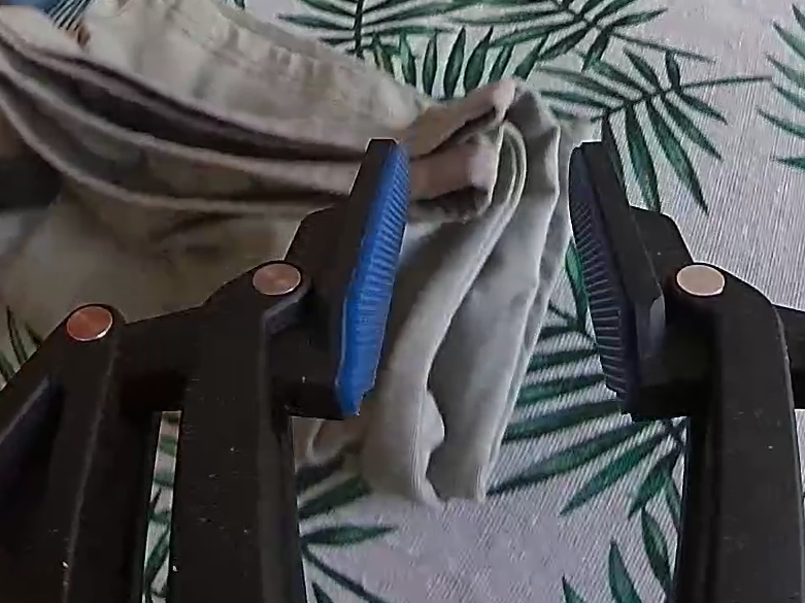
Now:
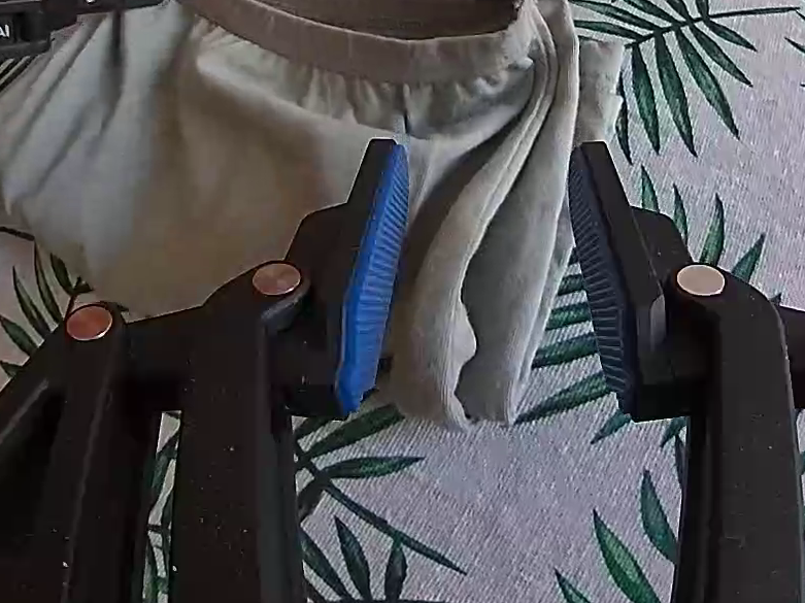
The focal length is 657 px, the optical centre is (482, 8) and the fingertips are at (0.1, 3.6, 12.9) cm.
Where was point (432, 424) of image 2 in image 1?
[404, 500]
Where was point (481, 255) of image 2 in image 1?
[448, 347]
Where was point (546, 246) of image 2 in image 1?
[516, 338]
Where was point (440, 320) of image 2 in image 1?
[409, 409]
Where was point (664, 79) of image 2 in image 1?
[633, 153]
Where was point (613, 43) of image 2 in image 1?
[582, 116]
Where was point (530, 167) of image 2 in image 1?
[501, 251]
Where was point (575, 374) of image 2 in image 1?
[543, 450]
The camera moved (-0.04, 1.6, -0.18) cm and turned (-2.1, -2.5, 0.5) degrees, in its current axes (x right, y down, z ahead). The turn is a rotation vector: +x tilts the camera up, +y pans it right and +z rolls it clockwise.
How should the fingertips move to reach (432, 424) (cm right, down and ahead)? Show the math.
Match in image 1: (404, 500)
Lens distortion: too large to triangulate
Depth by eye ≈ 13.9 cm
Right of the camera ≈ -1.2 cm
Down from the camera ≈ 10.4 cm
From the fingertips = (right, down, depth) - fingertips = (-1.2, 10.4, 13.9) - (0.1, 3.6, 12.9) = (-1.3, 6.8, 1.0) cm
If I closed now, would that point be between the fingertips? no
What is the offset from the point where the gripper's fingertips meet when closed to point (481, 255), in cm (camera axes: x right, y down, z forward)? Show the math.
Match in image 1: (448, 347)
Lens distortion: too large to triangulate
Depth by eye ≈ 15.1 cm
Right of the camera ≈ 0.0 cm
Down from the camera ≈ 6.0 cm
From the fingertips = (right, down, depth) - fingertips = (0.0, 6.0, 15.1) - (0.1, 3.6, 12.9) = (-0.1, 2.4, 2.2) cm
If I closed now, would that point be between the fingertips? no
